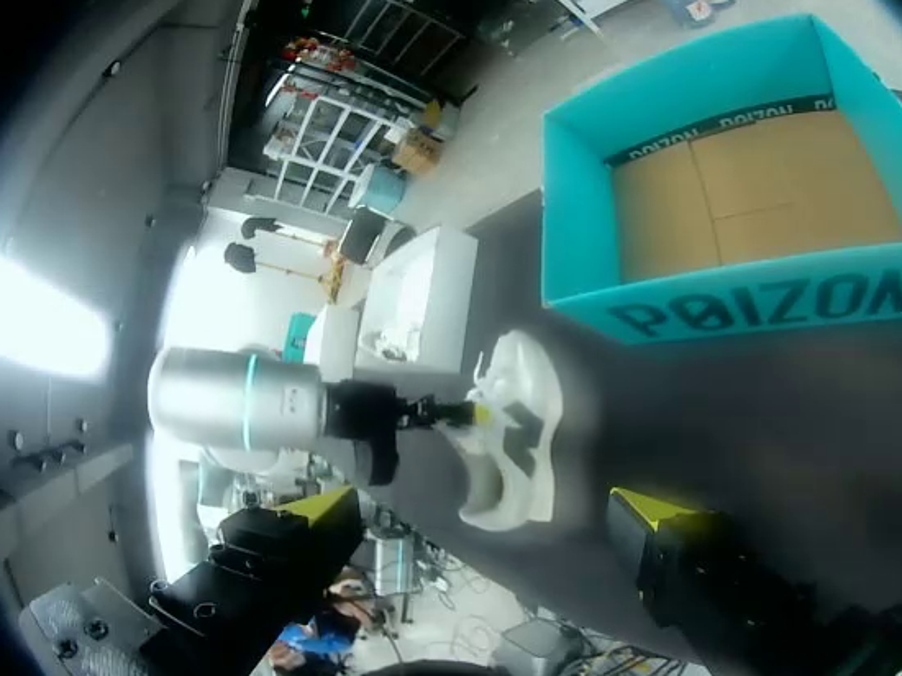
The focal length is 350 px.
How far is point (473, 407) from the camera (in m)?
0.43
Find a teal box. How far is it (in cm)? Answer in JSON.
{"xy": [642, 97], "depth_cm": 29.9}
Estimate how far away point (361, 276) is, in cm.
369.1
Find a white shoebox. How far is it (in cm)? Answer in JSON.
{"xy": [412, 306], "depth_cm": 85.0}
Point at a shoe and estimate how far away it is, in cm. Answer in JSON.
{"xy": [507, 447], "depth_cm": 44.0}
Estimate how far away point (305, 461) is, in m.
3.92
